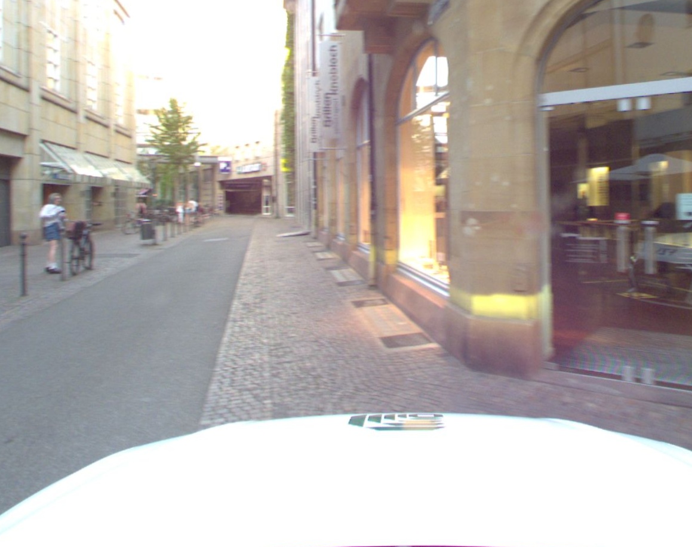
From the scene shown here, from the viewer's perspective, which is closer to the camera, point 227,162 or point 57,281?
point 57,281

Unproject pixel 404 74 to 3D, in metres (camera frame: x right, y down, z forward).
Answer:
(0.83, -2.73, 7.75)

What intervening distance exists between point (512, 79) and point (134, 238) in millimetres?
23778

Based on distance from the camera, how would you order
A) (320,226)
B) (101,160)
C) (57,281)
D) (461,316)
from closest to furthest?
(461,316) → (57,281) → (320,226) → (101,160)

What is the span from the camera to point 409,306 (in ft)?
23.5

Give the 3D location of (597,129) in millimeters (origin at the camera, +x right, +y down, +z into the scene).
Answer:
(7353, -4093, 15911)

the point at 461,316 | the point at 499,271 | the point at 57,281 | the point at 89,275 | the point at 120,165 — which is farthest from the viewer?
the point at 120,165

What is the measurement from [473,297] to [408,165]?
13.5ft

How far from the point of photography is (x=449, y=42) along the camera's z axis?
5134 millimetres

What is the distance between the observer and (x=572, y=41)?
5.79 meters

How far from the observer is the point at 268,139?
44380mm

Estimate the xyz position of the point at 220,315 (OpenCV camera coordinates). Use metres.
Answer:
(-1.61, 0.51, 7.92)

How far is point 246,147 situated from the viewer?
48.9 meters

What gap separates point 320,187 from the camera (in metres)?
20.1

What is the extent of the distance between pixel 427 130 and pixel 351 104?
12.1ft

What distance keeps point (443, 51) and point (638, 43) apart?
90.7 inches

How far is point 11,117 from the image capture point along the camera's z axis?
64.3 feet

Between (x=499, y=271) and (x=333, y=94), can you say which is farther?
(x=333, y=94)

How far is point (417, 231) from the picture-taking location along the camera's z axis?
881 cm

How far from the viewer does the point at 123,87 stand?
35381mm

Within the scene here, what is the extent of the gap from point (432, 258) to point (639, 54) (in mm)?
3677

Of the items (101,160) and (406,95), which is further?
(101,160)

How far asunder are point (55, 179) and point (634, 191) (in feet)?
73.2
